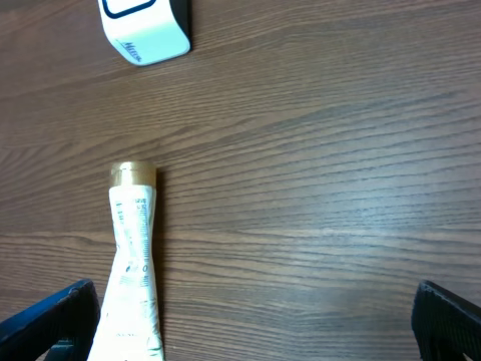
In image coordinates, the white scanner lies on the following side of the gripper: left.
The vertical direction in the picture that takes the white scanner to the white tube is down.
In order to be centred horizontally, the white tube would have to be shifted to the right.
